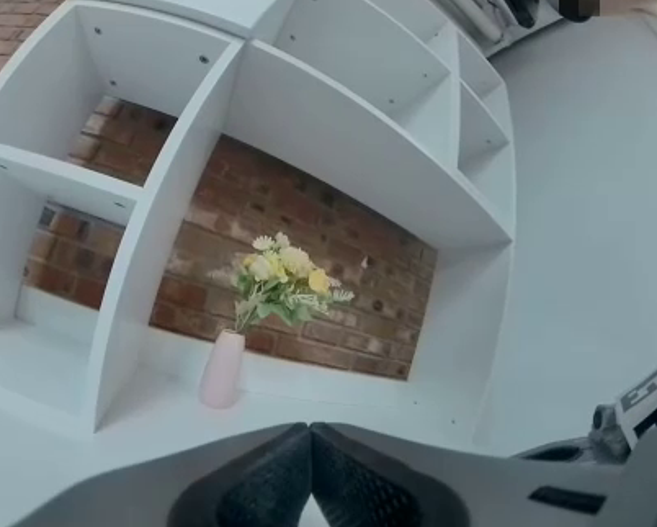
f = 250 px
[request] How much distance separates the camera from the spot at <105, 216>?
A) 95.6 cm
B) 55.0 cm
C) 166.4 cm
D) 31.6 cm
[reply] D)
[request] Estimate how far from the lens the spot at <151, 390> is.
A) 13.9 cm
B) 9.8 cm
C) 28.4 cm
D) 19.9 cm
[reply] C)
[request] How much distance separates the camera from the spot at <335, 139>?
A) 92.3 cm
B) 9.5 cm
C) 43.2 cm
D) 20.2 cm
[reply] C)
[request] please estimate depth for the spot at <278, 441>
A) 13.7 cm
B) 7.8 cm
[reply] B)
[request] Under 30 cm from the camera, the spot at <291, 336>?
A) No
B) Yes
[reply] A)
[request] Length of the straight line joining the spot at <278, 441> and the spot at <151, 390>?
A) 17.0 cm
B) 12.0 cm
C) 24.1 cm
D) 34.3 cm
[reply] D)
